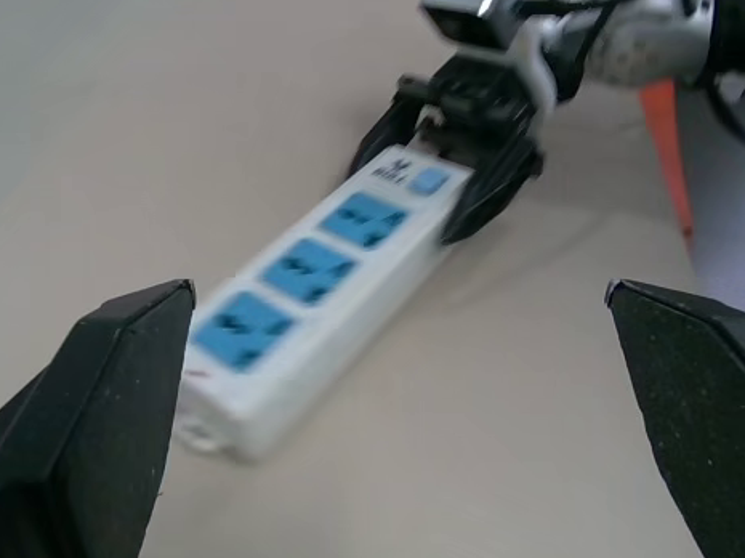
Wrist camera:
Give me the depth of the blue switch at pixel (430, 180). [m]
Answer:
0.324 metres
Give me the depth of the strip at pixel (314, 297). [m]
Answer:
0.274 metres
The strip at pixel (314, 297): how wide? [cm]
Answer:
6.4 centimetres
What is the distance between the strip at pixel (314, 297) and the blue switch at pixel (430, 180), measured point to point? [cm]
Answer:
9.4 centimetres
